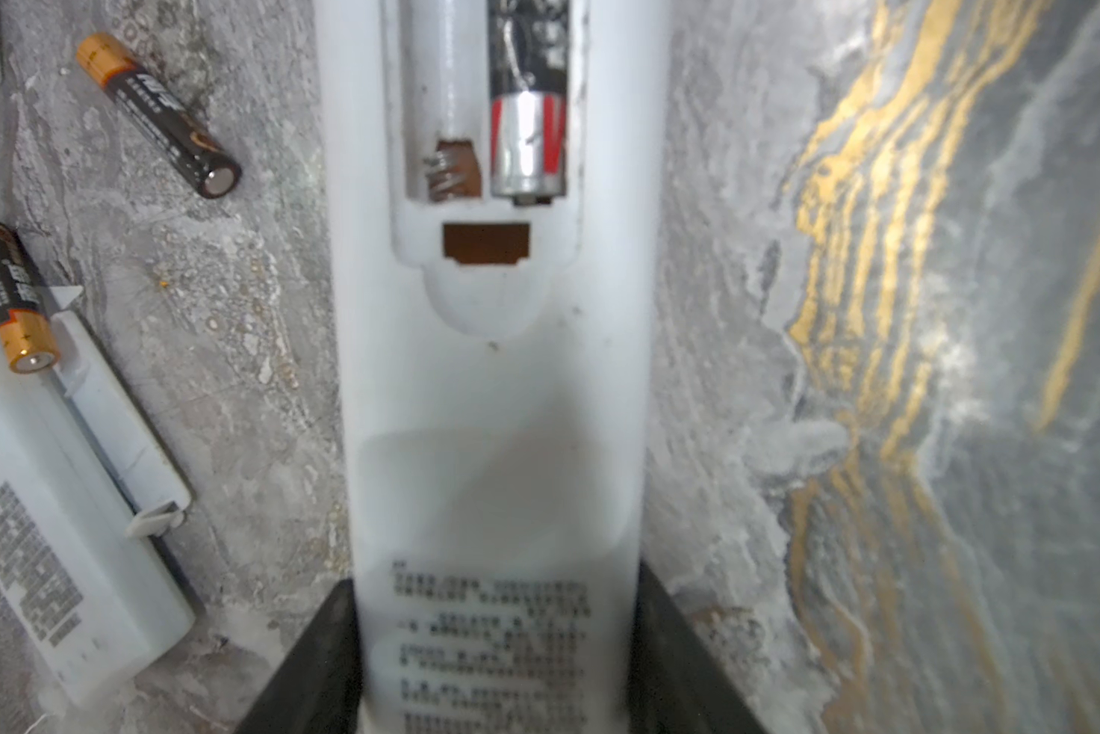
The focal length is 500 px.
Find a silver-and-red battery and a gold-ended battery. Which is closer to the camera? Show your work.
Silver-and-red battery: pixel (529, 113), depth ≈ 6.6 cm
Gold-ended battery: pixel (166, 123), depth ≈ 10.6 cm
Compare the depths: 6.6 < 10.6
Closer: silver-and-red battery
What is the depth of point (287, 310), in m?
0.114
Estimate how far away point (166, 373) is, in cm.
13.0
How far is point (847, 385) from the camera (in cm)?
7.9
